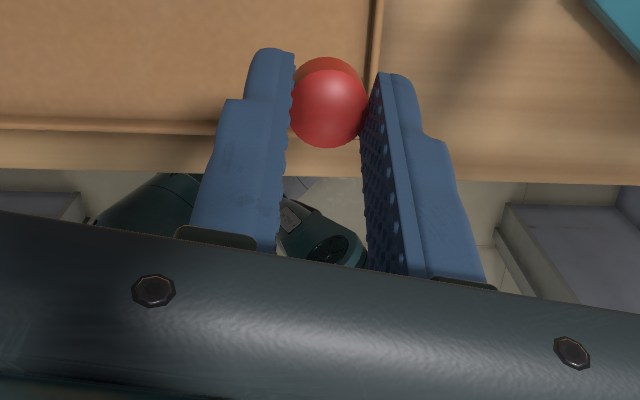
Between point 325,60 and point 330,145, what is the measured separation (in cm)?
2.3

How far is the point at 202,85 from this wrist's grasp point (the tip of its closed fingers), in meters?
0.148

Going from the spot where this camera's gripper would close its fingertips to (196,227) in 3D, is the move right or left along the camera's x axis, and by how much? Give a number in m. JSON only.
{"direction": "left", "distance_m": 0.021}

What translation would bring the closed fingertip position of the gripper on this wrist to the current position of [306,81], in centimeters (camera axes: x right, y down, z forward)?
(-0.6, -0.1, -1.0)

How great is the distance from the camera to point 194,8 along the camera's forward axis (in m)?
0.262

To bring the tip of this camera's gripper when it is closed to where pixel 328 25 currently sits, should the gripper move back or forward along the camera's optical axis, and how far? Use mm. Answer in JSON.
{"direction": "forward", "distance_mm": 118}

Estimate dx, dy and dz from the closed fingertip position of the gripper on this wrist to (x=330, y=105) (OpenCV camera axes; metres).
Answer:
(0.000, 0.005, -0.009)

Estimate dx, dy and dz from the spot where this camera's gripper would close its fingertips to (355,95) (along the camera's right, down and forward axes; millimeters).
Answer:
(7, 2, -9)

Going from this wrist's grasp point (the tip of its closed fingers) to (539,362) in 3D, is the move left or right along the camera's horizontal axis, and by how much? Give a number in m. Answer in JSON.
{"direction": "right", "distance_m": 0.024}

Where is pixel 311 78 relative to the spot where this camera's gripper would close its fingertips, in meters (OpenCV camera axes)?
(-0.005, -0.002, -0.011)

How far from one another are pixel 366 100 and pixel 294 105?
19mm

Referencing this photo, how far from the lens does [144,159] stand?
30.4cm

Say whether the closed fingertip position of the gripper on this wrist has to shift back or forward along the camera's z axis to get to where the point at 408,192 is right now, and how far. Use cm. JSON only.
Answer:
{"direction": "back", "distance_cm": 4.3}

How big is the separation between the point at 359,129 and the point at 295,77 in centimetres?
2.2

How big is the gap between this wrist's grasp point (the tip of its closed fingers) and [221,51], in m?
0.140

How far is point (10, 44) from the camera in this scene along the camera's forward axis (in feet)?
0.876

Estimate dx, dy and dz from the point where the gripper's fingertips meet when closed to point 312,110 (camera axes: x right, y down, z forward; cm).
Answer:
(-0.4, 0.6, -0.9)

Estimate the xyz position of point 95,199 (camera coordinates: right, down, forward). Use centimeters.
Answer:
(-51.3, -0.1, 123.7)

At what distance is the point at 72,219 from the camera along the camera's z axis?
3.879 ft

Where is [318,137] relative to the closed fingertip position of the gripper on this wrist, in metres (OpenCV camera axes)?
(-0.003, 0.013, -0.005)
